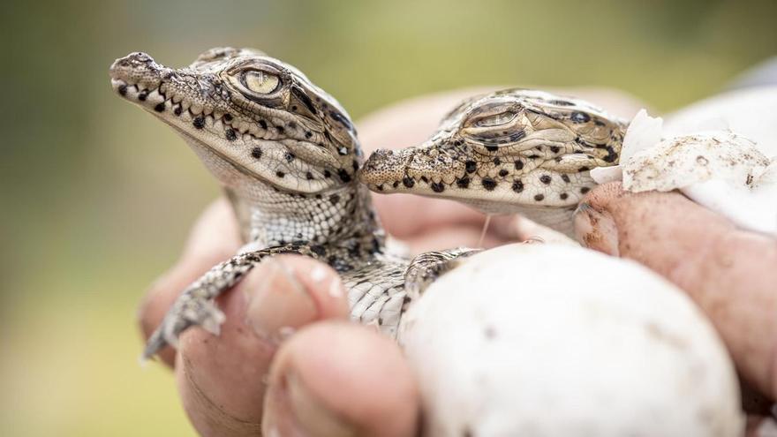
What's the as-the-crow-flies distance from the second baby crocodile at pixel x=509, y=155 to the cracked eggshell at pixel x=693, y=162 in cm? No need to be exact. Spell it out. three centimetres
Quick sanity check: the second baby crocodile at pixel x=509, y=155 more than 10 centimetres out from the camera? yes
Estimate depth: the cracked eggshell at pixel x=693, y=162. I need it in cm. No need to be exact. Spell it out. eighteen centimetres
